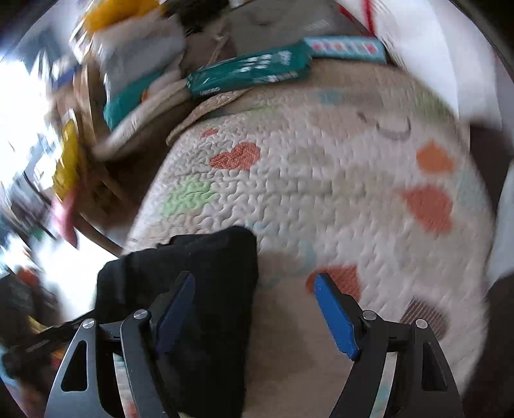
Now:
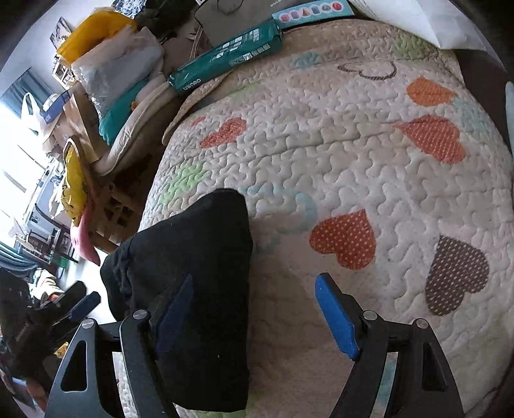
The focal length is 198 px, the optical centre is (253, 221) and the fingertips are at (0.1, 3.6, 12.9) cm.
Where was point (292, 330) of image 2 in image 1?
[283, 357]
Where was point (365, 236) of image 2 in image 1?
[352, 288]
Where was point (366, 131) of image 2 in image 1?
[371, 191]
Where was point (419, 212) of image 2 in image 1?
[400, 274]
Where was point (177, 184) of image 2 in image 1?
[182, 198]
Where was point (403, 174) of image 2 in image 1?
[395, 238]
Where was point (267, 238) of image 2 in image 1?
[268, 276]
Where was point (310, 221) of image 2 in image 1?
[308, 267]
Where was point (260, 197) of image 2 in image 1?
[265, 235]
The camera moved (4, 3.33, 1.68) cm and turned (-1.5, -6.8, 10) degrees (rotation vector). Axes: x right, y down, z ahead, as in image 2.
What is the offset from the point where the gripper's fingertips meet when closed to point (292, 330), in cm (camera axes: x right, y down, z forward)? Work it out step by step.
In image 1: (283, 357)
Lens distortion: too large to triangulate
Depth by eye ≈ 15.2 cm
Right of the camera ≈ 3.4 cm
Down from the camera ≈ 9.5 cm
Offset = (right, down, depth) - fingertips = (3.4, 9.5, 15.2) - (0.1, 3.6, 12.9) = (3.3, 5.9, 2.3) cm
Is that point where the fingertips would close? no
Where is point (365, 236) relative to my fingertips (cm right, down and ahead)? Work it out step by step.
In image 1: (352, 288)
Lens distortion: too large to triangulate
Depth by eye ≈ 15.9 cm
Right of the camera ≈ 10.1 cm
Down from the camera ≈ 1.4 cm
Offset = (right, down, depth) - fingertips = (10.1, 1.4, 15.9) - (0.1, 3.6, 12.9) = (10.0, -2.2, 3.0) cm
Is that point where the fingertips would close? no
